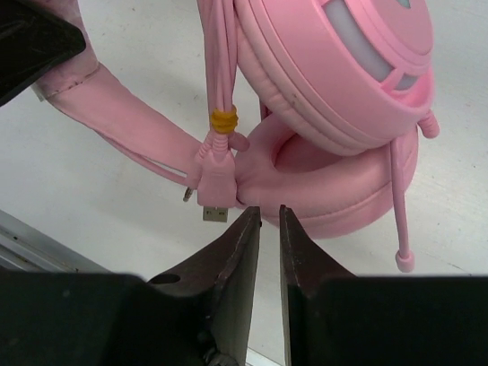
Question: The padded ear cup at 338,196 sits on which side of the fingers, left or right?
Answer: right

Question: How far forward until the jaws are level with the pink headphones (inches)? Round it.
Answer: 1 inch

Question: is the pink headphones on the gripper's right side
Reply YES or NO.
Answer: YES

